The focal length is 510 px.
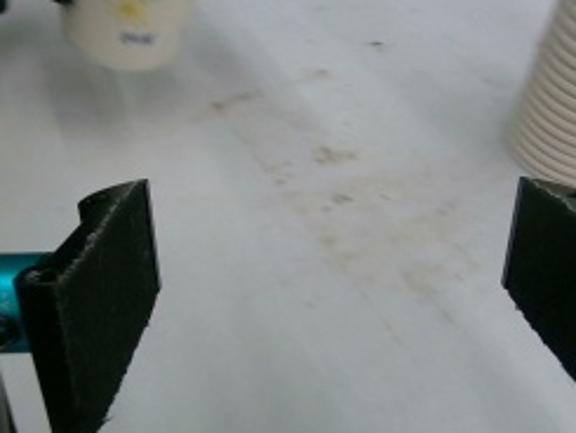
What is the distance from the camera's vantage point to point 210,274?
212 millimetres

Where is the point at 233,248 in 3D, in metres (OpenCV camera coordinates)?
(-0.023, 0.014, 0.221)

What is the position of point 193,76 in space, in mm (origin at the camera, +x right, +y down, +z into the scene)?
(-56, -84, 311)

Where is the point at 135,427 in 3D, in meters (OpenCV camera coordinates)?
(-0.051, 0.071, 0.169)

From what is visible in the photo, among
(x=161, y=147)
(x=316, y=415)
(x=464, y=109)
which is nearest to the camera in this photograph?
(x=316, y=415)

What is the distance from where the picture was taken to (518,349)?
0.19 meters

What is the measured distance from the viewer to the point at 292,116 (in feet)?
0.93

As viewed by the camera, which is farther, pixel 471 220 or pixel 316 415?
pixel 471 220

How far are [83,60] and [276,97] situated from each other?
0.417ft

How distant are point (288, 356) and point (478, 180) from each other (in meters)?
0.13

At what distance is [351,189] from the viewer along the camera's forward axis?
0.24 m

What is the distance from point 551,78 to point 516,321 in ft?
0.36

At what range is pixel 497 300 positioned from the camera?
203 millimetres

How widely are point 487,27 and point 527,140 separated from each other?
0.14m

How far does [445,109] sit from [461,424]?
0.18 metres

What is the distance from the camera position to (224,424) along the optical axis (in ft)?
0.56

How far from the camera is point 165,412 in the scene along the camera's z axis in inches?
6.78

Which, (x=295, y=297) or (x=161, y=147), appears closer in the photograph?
(x=295, y=297)

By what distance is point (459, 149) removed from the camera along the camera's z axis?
266 millimetres

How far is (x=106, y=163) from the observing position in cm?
25.8

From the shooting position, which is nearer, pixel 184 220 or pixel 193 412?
pixel 193 412

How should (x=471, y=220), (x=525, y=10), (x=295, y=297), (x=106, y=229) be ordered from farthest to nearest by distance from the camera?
(x=525, y=10) > (x=471, y=220) > (x=295, y=297) > (x=106, y=229)

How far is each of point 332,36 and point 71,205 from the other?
202mm
